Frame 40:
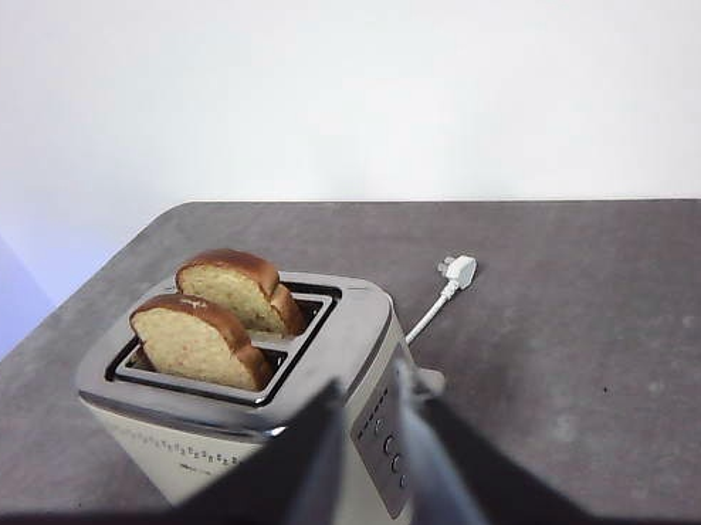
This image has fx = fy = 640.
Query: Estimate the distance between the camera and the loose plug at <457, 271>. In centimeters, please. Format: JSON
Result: {"value_cm": 72.1}
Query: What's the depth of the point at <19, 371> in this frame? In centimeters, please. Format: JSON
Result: {"value_cm": 89.7}
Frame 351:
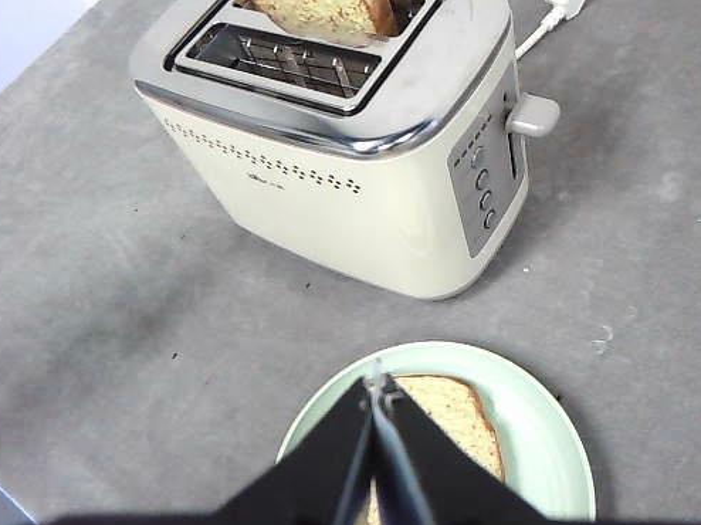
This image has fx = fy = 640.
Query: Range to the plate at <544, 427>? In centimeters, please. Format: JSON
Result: {"value_cm": 40.0}
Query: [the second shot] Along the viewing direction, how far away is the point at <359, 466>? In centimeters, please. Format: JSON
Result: {"value_cm": 10.2}
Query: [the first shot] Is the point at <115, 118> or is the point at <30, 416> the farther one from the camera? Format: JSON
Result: {"value": "point at <115, 118>"}
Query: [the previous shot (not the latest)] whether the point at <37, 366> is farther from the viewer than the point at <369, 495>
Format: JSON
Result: {"value": true}
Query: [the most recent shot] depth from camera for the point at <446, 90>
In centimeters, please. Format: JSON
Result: {"value_cm": 35.2}
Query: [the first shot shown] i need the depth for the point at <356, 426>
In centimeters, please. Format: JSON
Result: {"value_cm": 42.8}
